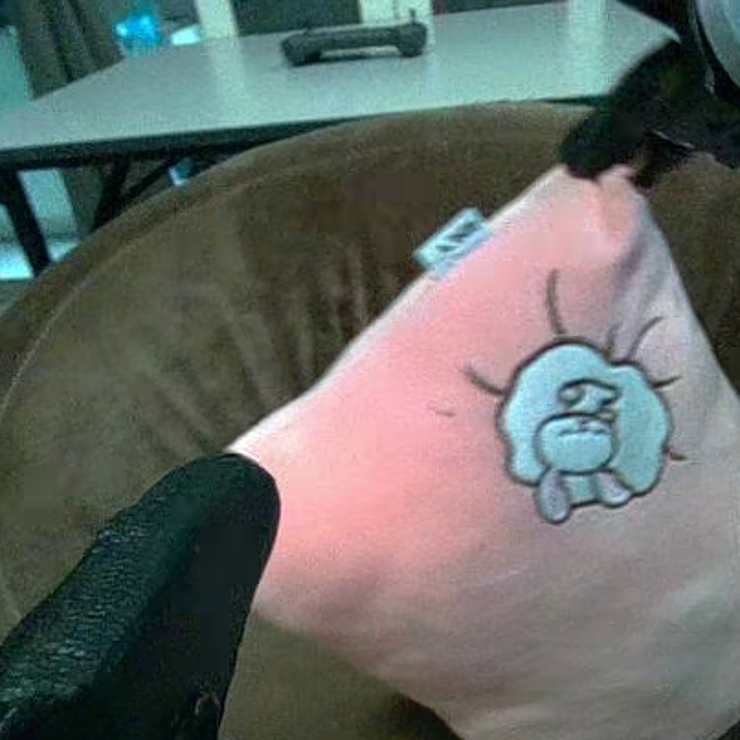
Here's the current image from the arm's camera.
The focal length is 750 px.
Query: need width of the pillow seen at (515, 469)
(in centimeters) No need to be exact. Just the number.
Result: 22
